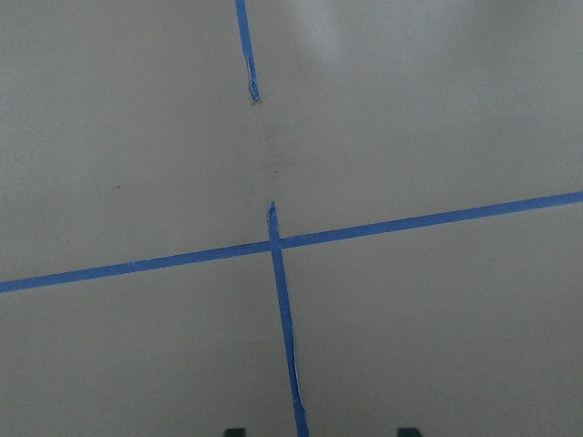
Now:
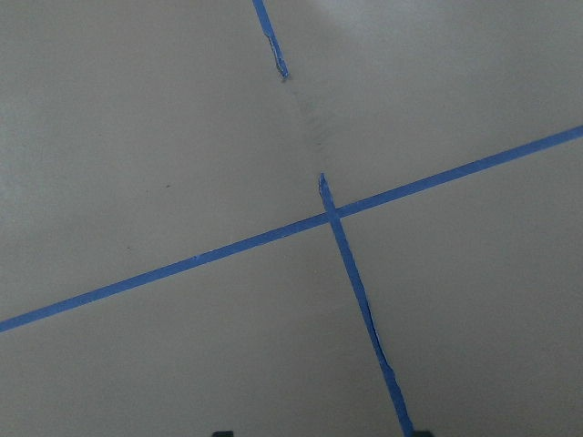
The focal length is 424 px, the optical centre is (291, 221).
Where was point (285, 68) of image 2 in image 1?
[257, 92]
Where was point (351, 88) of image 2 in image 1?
[317, 123]
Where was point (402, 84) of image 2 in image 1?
[367, 127]
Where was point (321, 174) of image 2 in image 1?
[271, 202]
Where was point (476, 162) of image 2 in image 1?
[424, 217]
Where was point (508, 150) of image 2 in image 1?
[457, 211]
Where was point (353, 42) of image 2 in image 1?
[328, 78]
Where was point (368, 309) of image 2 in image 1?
[292, 345]
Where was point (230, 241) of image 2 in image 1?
[169, 253]
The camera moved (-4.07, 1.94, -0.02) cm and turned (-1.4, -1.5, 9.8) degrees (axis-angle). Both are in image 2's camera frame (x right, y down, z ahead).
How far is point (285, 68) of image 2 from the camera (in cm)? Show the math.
Same point in image 1: (257, 92)
Lens distortion: small
Without the rotation = (257, 92) rotated by (1.4, 1.5, -9.8) degrees = (245, 88)
Shift in x = 245 − 285 = -40 px
Pixels from centre = 245 − 291 = -46 px
Depth = (focal length × move right − pixels from centre × move ahead) / shift = (424 × (-4.07) − (-46) × (-0.02)) / (-40) = (-1725.68 − 0.92) / (-40) = -1726.6 / (-40) = 43.2 cm
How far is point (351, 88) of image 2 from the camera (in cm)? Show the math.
Same point in image 1: (317, 123)
Lens distortion: small
Without the rotation = (317, 123) rotated by (1.4, 1.5, -9.8) degrees = (310, 108)
Shift in x = 310 − 351 = -41 px
Pixels from centre = 310 − 291 = 19 px
Depth = (focal length × move right − pixels from centre × move ahead) / shift = (424 × (-4.07) − 19 × (-0.02)) / (-41) = (-1725.68 − (-0.38)) / (-41) = -1725.3 / (-41) = 42.1 cm
